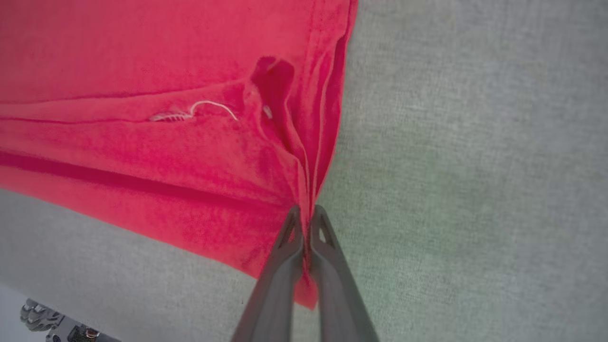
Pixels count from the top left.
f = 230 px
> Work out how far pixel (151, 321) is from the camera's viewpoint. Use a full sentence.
The estimated depth of pixel (151, 321) from the camera is 15.3 cm.
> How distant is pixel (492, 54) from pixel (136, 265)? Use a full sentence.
distance from pixel (136, 265) to pixel (492, 54) is roughly 23.1 cm
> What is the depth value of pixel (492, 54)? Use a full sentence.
Pixel (492, 54) lies at roughly 10.6 cm from the camera.
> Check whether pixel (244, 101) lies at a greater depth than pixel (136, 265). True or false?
False
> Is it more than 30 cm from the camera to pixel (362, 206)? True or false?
False
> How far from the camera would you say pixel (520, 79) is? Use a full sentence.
Measured from the camera, pixel (520, 79) is 10.5 cm away.
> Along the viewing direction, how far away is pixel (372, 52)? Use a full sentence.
Measured from the camera, pixel (372, 52) is 11.3 cm away.
